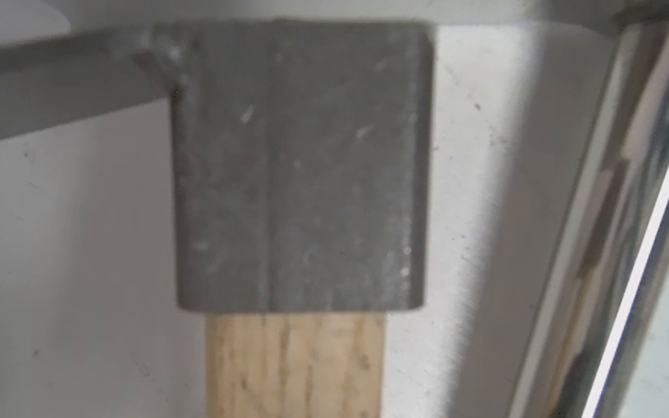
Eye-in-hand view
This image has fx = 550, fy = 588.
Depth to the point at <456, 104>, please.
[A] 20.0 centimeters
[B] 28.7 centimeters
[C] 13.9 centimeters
[C] 13.9 centimeters
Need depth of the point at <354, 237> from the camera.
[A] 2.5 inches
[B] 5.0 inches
[A] 2.5 inches
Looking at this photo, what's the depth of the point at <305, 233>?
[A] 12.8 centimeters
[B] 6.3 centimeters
[B] 6.3 centimeters
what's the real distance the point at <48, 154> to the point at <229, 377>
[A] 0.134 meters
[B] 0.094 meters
[B] 0.094 meters
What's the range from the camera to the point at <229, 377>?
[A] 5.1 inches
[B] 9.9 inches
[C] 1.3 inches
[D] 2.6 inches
[D] 2.6 inches
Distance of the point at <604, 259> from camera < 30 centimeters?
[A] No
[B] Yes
[B] Yes
